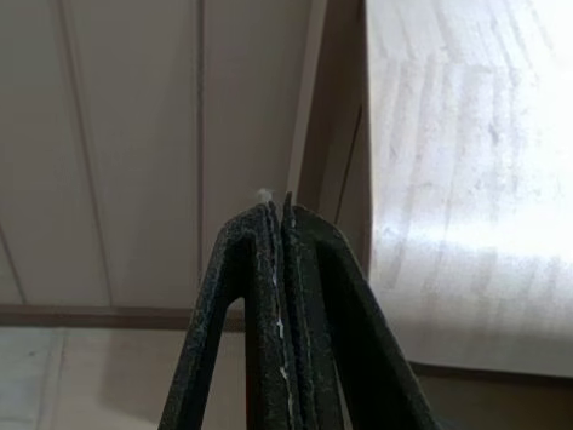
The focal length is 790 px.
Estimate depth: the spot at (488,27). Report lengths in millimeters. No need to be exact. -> About 380mm.
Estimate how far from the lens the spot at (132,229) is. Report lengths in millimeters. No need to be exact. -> 822mm, roughly.
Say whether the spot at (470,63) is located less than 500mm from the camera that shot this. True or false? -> true
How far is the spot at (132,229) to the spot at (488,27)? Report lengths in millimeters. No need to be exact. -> 521mm
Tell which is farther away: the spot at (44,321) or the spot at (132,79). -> The spot at (44,321) sits farther back.
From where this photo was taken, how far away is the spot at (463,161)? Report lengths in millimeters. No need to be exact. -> The spot at (463,161) sits about 325mm away.
